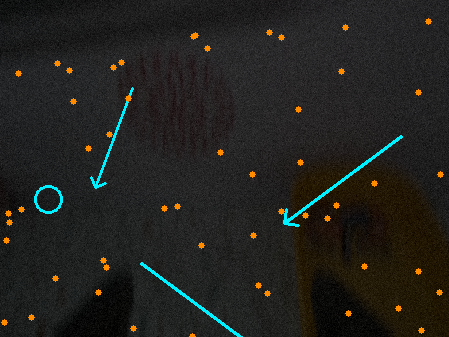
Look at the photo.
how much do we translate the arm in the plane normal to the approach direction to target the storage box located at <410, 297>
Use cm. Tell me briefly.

That's 23 cm right and 19 cm down.

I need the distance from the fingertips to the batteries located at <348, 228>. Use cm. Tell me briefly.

It measures 33 cm.

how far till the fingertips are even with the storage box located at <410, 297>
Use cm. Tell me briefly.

About 13 cm, forward only.

